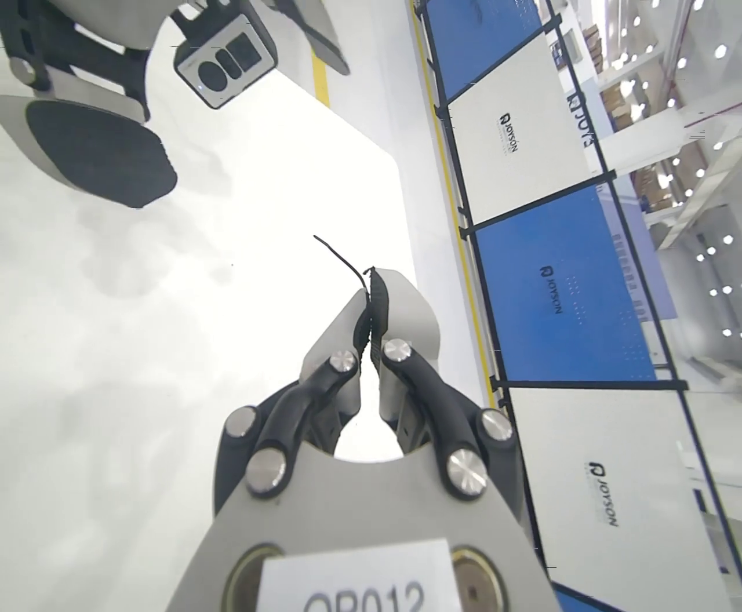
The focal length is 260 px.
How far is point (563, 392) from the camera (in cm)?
179.7
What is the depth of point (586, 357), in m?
1.784
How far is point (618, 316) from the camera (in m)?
1.717
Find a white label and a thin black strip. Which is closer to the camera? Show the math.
White label: at (400, 576), depth ~ 4.5 cm
Thin black strip: at (555, 22), depth ~ 218.1 cm
Comparison: 4.5 < 218.1
Closer to the camera: white label
